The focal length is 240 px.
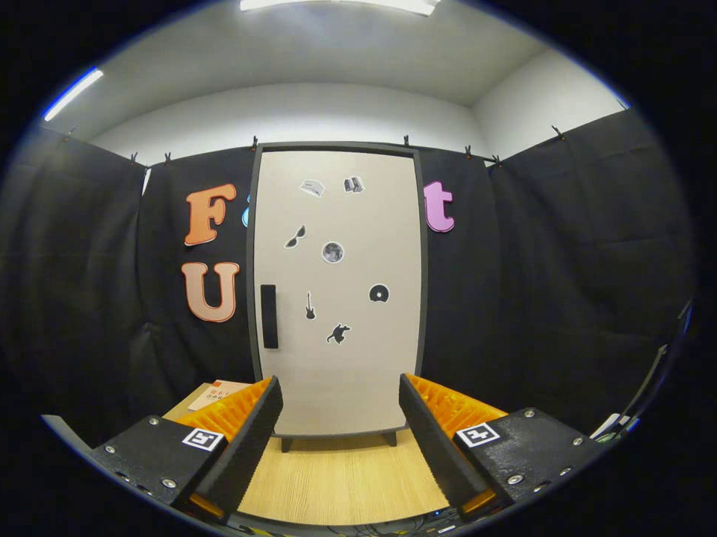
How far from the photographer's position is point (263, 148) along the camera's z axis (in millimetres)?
366

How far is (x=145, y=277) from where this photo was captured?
751 mm

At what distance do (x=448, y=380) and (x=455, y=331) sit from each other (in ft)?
0.89

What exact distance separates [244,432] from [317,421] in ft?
1.28

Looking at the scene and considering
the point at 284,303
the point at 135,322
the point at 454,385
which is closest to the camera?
the point at 284,303

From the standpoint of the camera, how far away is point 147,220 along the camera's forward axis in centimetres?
76.3

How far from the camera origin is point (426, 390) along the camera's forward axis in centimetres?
11.9

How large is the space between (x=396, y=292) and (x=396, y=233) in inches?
4.59

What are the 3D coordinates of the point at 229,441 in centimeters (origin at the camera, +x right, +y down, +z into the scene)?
(-5.0, 8.0, 6.3)

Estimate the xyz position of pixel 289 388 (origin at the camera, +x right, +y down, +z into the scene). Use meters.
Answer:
(-0.115, 0.235, 0.360)

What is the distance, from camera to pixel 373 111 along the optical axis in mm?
1074

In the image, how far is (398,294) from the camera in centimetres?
40.9

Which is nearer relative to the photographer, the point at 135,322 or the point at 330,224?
the point at 330,224

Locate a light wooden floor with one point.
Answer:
[343, 478]

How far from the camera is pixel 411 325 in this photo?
16.23 inches

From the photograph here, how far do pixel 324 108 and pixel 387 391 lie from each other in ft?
4.59

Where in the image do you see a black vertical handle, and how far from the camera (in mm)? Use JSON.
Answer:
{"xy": [269, 316], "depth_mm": 353}

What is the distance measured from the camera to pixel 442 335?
97.4 centimetres

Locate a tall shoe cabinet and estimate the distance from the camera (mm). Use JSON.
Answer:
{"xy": [338, 358], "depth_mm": 381}

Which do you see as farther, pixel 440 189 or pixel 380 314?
pixel 440 189
